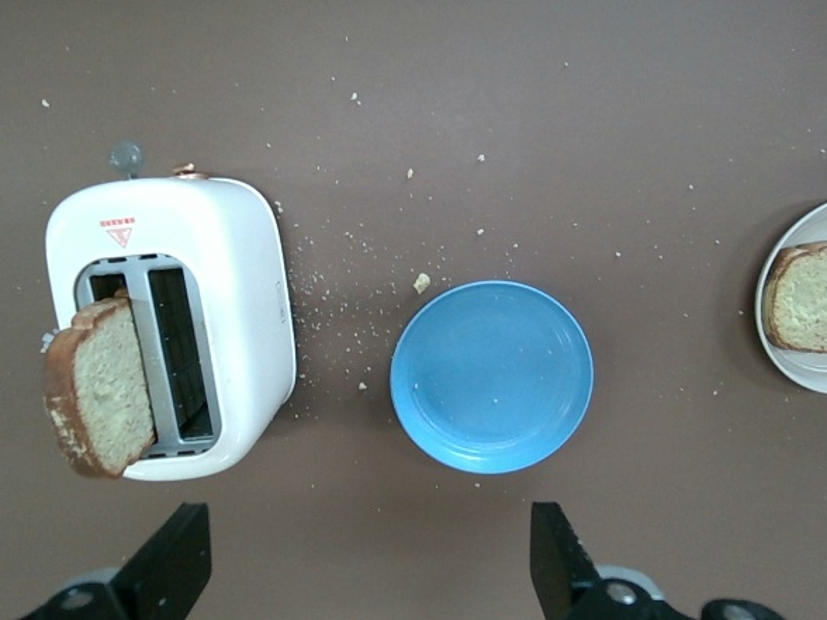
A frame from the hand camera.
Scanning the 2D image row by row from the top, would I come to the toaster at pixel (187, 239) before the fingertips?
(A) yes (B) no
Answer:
(A) yes
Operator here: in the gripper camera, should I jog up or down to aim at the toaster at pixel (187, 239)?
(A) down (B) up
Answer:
(B) up
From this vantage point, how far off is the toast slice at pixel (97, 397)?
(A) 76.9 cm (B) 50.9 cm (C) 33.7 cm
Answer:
(C) 33.7 cm
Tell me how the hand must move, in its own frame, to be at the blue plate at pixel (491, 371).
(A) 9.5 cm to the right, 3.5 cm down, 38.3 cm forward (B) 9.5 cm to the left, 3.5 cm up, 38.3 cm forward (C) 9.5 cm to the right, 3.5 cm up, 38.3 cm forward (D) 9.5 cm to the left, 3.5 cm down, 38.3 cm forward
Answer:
(A) 9.5 cm to the right, 3.5 cm down, 38.3 cm forward
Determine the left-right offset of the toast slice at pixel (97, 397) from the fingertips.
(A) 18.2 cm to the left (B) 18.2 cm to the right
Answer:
(A) 18.2 cm to the left
